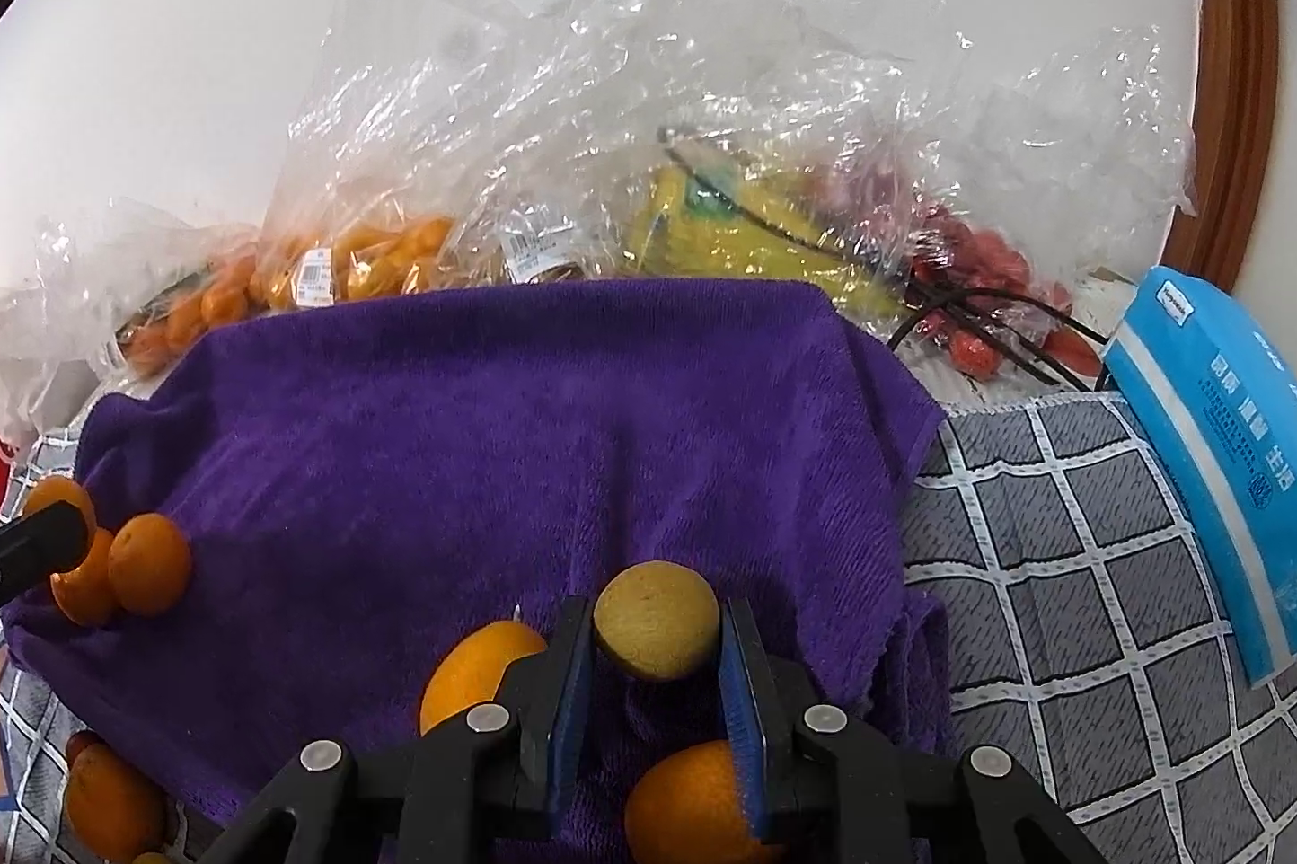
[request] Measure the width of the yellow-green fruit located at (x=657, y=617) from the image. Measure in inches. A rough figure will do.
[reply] 1
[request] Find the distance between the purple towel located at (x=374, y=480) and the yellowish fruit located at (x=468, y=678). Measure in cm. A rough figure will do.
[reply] 11
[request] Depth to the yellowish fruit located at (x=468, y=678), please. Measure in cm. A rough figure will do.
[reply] 11
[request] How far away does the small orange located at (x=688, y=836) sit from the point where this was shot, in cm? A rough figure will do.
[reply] 8
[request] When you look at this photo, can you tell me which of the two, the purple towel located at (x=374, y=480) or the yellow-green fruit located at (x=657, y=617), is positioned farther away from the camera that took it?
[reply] purple towel
